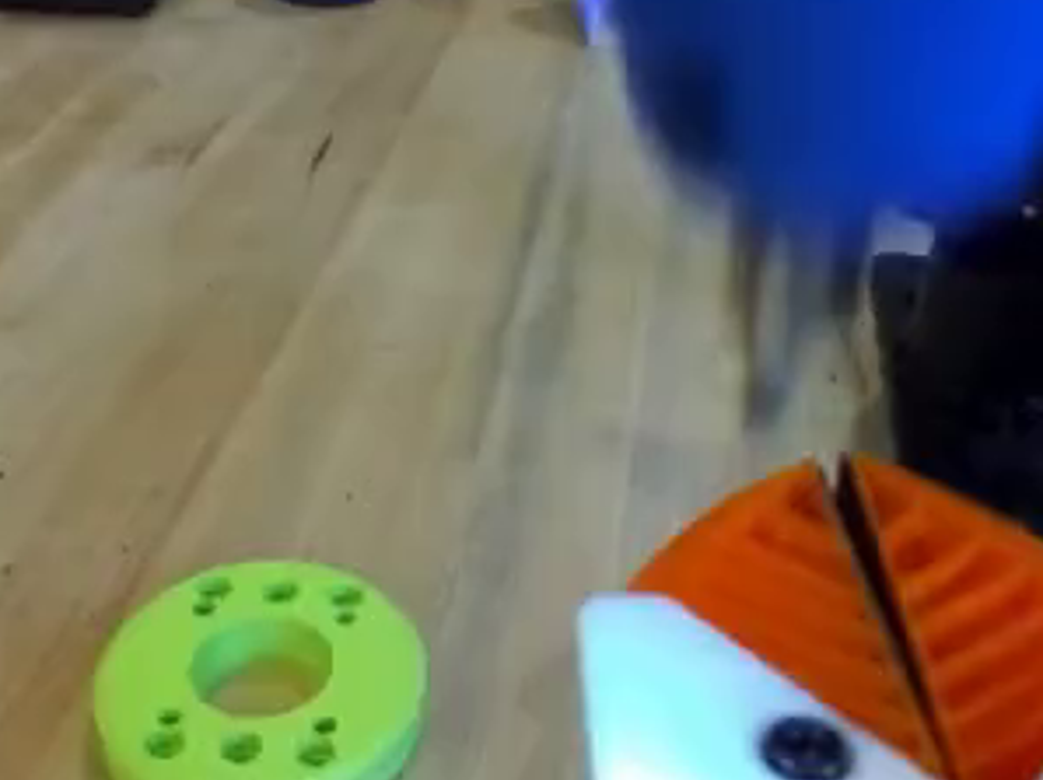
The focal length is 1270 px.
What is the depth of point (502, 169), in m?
0.660
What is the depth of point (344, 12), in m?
0.845
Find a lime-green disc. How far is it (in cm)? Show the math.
Location: (250, 778)
Endpoints: (96, 701), (425, 701)
Apparent size = 425 − 96 = 329 px
Real size ≈ 8.6 cm
Depth = focal length × real size ÷ apparent size = 1270 × 8.6 ÷ 329 = 33.2 cm
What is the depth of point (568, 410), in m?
0.486
